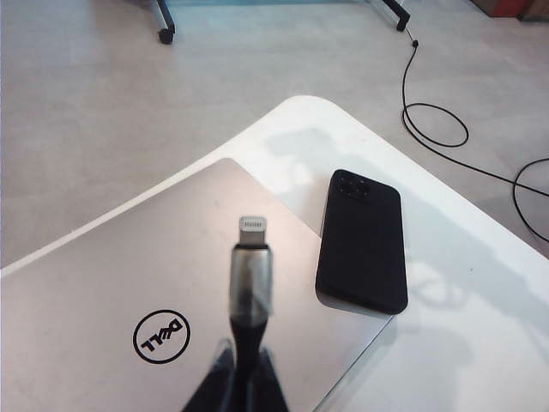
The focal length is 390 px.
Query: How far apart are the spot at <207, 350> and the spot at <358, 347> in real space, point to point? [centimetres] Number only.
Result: 12
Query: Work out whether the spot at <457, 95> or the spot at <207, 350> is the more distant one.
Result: spot at <457, 95>
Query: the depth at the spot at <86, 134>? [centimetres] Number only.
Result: 131
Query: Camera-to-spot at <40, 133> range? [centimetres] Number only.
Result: 128
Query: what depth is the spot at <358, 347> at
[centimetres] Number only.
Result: 31
